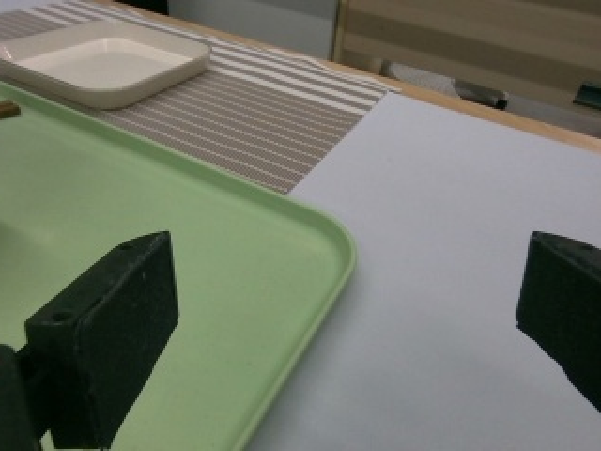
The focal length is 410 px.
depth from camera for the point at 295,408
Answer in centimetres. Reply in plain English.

The z-distance from the camera to the point at 295,408 is 15.6 cm.

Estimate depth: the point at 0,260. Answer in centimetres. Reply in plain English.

The point at 0,260 sits 19.4 cm from the camera.

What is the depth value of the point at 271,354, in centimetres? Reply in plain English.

The camera is separated from the point at 271,354 by 17.0 cm.

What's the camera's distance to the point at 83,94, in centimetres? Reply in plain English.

Relative to the camera, the point at 83,94 sits at a depth of 31.0 cm.

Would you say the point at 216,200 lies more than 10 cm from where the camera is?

Yep

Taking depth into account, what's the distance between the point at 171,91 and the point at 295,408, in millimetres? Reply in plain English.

The distance of the point at 171,91 from the point at 295,408 is about 297 mm.

